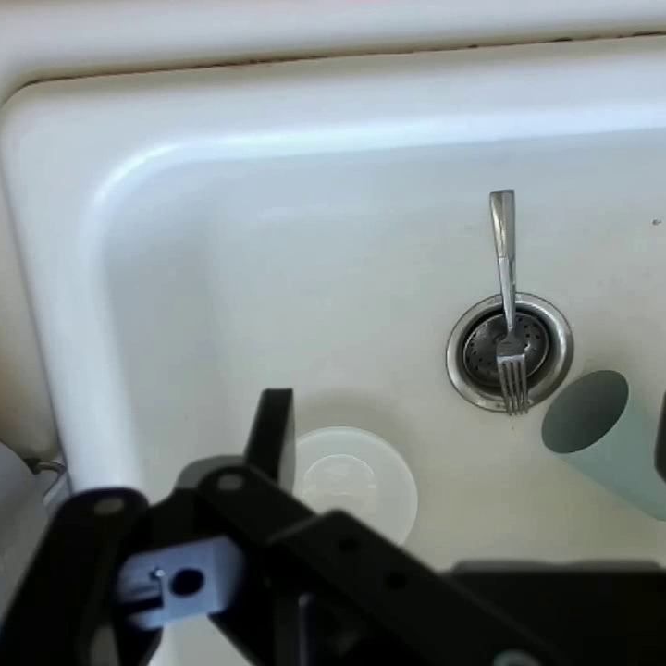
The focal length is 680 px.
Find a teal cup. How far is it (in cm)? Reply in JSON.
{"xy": [618, 453], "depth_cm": 53.2}
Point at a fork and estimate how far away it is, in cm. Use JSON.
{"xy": [509, 302], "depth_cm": 57.4}
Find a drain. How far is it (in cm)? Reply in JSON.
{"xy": [483, 352], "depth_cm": 59.1}
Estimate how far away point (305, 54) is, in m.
0.36
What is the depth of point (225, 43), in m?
0.36
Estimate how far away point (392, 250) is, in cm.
55.7
